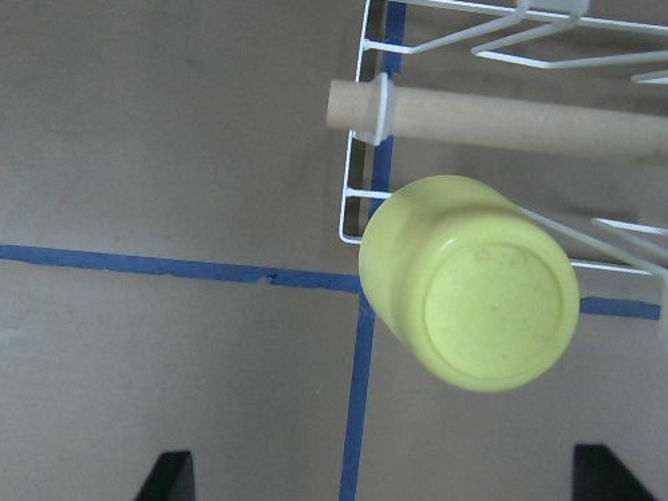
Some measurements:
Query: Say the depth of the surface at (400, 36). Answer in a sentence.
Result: It's roughly 331 millimetres from the lens.
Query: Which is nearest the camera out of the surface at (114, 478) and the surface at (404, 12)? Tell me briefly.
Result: the surface at (404, 12)
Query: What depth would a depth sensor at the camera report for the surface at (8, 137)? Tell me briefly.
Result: Roughly 343 millimetres.
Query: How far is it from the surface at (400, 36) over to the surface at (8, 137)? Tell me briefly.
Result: About 222 millimetres.
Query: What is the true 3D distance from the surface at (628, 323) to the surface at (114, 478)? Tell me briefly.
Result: Roughly 318 millimetres in a straight line.
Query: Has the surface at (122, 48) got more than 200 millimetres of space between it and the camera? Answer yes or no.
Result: yes
